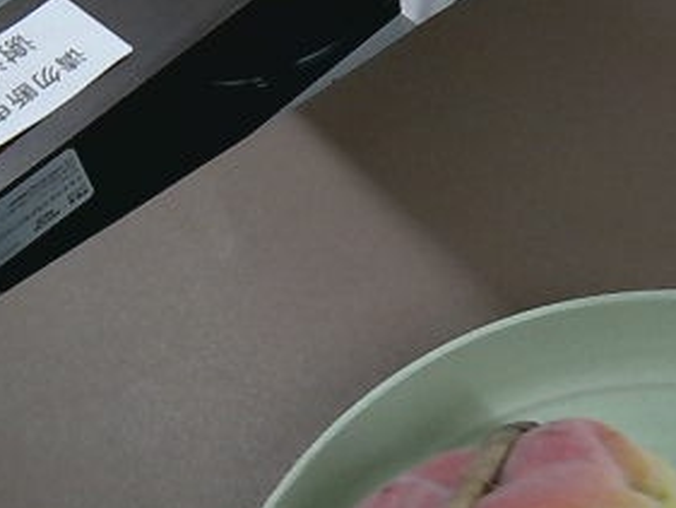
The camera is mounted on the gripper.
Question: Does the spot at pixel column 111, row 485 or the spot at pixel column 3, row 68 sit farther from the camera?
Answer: The spot at pixel column 3, row 68 is more distant.

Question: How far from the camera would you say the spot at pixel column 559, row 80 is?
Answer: Roughly 36 centimetres.

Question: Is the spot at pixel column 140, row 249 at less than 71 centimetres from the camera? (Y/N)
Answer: Y

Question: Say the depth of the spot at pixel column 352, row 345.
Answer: 32 centimetres, roughly.

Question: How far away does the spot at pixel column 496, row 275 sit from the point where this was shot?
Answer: 32 centimetres.

